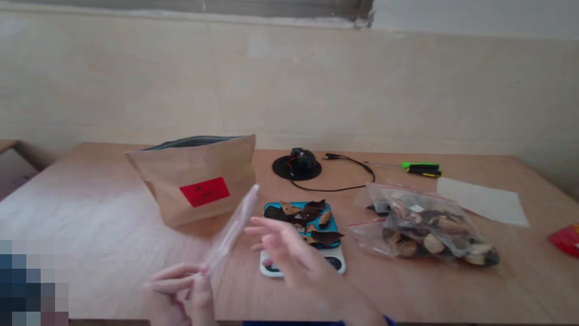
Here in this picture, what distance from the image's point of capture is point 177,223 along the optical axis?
0.450m

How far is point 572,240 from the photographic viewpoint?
42.7cm

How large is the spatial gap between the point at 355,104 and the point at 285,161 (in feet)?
0.814

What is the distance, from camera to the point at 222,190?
16.37 inches

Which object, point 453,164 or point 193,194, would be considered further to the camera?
point 453,164

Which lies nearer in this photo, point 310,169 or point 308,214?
point 308,214

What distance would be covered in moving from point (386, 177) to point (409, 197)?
0.172 metres

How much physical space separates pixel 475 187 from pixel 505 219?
117 mm

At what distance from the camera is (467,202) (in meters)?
0.552

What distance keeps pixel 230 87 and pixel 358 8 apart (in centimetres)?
32.0

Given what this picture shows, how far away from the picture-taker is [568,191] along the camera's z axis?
74.3 cm

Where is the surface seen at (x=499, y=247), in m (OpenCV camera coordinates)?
(0.377, 0.203, 0.448)

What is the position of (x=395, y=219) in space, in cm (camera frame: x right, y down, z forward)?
(17.3, 12.4, 41.0)

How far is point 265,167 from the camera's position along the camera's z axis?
63.9 cm

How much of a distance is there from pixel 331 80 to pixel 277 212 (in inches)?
15.80

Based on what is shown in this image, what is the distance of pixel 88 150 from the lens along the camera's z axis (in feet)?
2.251

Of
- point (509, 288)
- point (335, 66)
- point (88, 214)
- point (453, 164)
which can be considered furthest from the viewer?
point (453, 164)

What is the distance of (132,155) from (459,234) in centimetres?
50.1

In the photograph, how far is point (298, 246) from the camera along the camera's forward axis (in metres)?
0.245

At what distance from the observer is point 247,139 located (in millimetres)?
382

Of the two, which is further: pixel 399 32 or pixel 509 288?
pixel 399 32

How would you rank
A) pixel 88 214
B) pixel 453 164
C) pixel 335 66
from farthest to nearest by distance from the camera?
pixel 453 164, pixel 335 66, pixel 88 214

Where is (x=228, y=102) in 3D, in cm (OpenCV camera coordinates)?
(-15.2, -19.6, 63.9)
